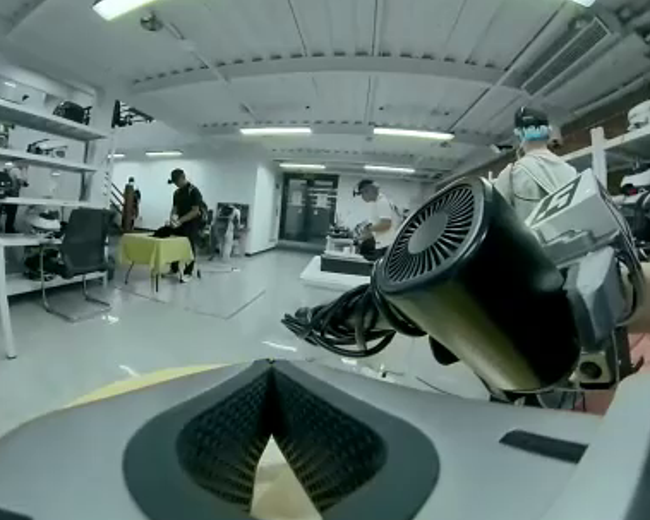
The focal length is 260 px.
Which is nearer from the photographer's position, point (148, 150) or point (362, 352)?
point (362, 352)

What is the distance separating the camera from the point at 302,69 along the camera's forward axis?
2.505 m

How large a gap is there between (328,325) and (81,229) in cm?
245.4

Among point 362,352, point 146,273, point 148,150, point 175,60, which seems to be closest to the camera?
point 362,352

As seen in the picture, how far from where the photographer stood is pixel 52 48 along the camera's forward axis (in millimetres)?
1289

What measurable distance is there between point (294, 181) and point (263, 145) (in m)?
0.972

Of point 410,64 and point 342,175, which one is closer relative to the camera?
point 410,64

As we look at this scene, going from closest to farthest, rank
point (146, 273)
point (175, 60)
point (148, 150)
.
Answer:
point (175, 60), point (146, 273), point (148, 150)

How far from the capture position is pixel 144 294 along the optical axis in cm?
249.4

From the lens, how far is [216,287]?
10.677ft

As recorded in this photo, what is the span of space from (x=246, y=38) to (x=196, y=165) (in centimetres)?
328.1

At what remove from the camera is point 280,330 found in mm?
2389

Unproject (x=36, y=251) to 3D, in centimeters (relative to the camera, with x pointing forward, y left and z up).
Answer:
(157.4, 277.9, 1.5)

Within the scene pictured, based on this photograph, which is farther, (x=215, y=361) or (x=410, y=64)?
(x=410, y=64)

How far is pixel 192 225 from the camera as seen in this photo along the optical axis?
3121mm

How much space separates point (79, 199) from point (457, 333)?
12.850 feet

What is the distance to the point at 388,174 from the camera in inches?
208.05

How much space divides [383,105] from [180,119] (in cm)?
358.8

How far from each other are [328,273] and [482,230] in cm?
114.4

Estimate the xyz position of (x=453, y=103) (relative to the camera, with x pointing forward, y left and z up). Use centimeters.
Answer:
(323.2, -190.3, 211.8)

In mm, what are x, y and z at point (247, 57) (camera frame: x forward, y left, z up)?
(2404, 797, 2367)

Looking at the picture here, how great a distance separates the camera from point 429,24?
6.023ft

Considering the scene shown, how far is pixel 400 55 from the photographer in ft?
7.825
